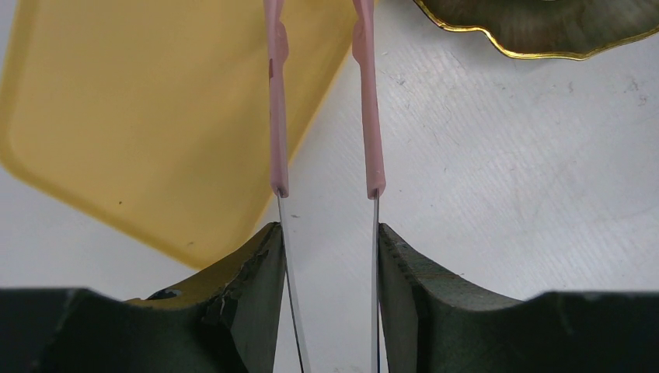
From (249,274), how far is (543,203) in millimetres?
262

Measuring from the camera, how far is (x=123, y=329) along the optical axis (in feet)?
0.132

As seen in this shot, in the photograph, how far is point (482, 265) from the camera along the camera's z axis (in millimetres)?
287

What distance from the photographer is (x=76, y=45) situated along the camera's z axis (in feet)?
0.855

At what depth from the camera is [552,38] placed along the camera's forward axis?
0.208 meters

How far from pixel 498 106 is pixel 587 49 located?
0.061 m

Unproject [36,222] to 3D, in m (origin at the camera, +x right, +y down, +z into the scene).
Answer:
(-0.276, 0.030, 0.309)

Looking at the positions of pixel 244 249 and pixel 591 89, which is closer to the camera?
pixel 244 249

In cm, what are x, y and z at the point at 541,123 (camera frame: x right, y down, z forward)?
(15.6, -5.1, 25.1)

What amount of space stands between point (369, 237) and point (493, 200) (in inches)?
4.14

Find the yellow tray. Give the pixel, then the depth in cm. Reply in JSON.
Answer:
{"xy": [140, 116], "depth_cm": 27.2}

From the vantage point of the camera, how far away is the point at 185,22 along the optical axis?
0.250 m

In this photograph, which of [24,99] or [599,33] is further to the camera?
[24,99]

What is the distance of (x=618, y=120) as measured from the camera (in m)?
0.246

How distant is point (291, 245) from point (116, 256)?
0.167 meters

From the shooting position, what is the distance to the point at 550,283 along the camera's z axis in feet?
0.942

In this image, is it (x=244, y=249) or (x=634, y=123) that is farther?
(x=634, y=123)

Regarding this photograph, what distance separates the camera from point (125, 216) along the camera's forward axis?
29.9 centimetres
